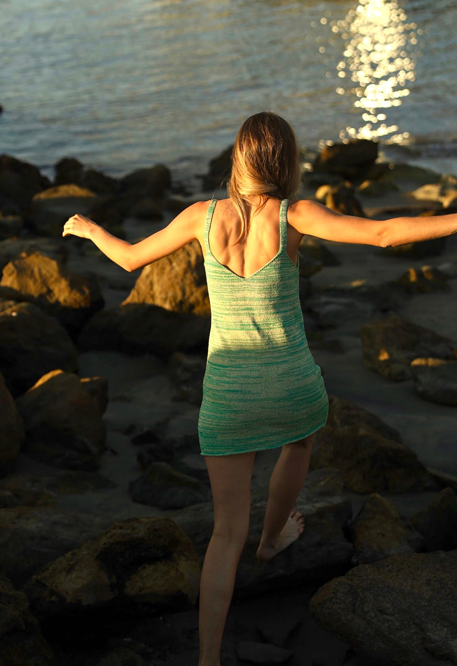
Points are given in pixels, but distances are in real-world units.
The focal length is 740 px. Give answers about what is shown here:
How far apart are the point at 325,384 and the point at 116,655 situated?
10.1ft

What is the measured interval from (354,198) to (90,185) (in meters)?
4.94

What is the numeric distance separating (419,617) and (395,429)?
198cm

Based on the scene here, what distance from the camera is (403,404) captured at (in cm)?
525

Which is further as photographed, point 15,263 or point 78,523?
point 15,263

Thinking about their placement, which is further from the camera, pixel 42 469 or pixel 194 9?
pixel 194 9

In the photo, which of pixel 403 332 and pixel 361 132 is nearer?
pixel 403 332

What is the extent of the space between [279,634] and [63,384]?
2325 mm

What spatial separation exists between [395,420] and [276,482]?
1.92m

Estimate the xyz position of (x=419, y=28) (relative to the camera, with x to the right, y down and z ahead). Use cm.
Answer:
(722, -1149, 2797)

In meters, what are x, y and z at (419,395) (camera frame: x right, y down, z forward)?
(1.37, 0.44, 5.29)

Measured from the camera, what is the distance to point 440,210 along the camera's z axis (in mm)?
9945

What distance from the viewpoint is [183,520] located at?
367 centimetres

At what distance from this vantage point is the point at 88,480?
14.5ft

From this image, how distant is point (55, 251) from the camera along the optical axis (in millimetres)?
7570

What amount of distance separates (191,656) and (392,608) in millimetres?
839

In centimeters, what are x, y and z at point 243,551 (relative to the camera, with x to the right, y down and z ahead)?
(7, 102, 347)

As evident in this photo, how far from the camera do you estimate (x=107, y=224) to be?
10.6 metres

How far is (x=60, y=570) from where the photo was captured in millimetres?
3092

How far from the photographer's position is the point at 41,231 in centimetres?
1001

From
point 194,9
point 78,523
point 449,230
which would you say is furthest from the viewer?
point 194,9

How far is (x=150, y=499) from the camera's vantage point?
4.18 metres

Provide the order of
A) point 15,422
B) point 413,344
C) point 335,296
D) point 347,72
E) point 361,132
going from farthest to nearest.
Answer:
1. point 347,72
2. point 361,132
3. point 335,296
4. point 413,344
5. point 15,422
